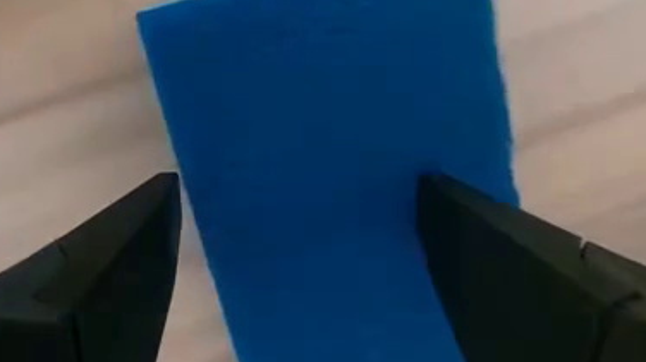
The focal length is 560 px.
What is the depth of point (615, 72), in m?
0.119
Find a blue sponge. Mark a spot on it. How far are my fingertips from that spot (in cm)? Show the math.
Where the fingertips would meet: at (305, 201), depth: about 11.0 cm
Blue sponge: at (323, 66), depth: about 10.0 cm
Forward = object depth - fingertip depth = 10.0 - 11.0 = -1.0 cm
Right of the fingertips: about 0.2 cm
Down from the fingertips: about -2.6 cm
Distance = sqrt(forward^2 + right^2 + down^2) = sqrt((-1.0)^2 + 0.2^2 + (-2.6)^2) = 2.8 cm
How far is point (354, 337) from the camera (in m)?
0.112
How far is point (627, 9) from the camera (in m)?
0.116
